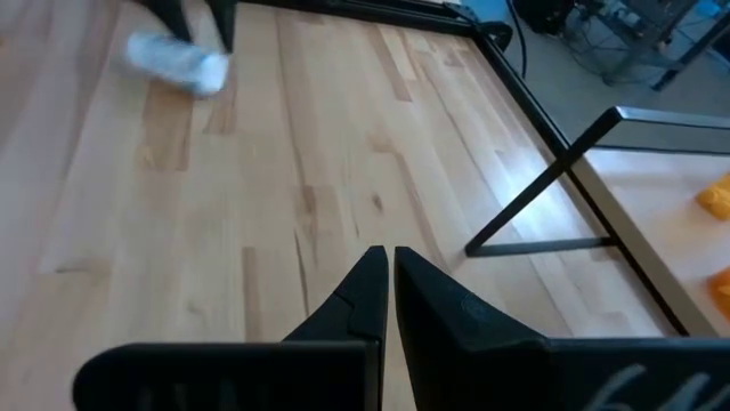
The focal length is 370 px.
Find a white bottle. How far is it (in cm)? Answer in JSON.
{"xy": [171, 58], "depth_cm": 35.2}
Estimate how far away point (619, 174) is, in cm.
23.1
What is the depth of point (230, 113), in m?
0.385
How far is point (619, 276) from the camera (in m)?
0.387
